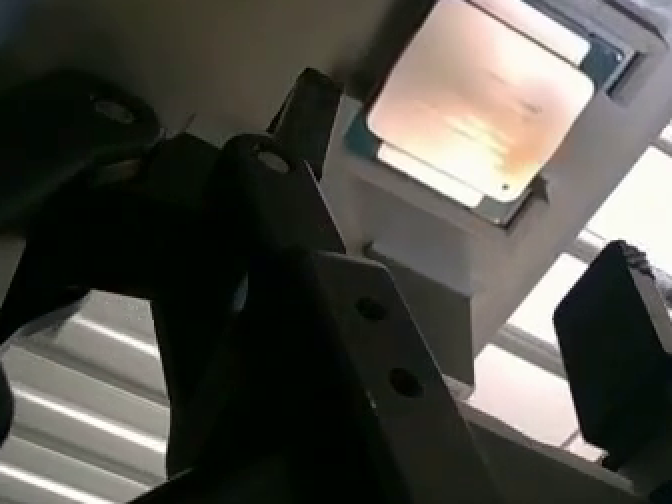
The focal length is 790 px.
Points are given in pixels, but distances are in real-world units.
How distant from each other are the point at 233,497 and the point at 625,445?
7.1 centimetres

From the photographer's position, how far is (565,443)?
262 mm

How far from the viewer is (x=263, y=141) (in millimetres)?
117

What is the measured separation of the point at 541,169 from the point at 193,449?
0.433ft

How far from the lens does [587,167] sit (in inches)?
7.69

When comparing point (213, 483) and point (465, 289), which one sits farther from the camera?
point (465, 289)

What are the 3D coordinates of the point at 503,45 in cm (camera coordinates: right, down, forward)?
(3.6, -4.5, 16.6)

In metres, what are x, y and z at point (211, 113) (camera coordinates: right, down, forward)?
(-0.030, -0.034, 0.199)

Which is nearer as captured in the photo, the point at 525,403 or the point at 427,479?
the point at 427,479

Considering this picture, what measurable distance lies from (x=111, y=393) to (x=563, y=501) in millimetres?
208

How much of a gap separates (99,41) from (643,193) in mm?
143

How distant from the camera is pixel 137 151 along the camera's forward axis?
10.6 cm

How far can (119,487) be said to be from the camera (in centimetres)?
29.2

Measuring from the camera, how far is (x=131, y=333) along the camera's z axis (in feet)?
0.82

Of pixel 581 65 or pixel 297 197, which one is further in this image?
pixel 581 65

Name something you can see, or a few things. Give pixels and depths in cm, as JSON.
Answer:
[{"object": "cpu", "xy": [473, 105], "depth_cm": 17.5}]

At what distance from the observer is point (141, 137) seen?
0.11m

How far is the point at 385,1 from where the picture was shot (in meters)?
0.18
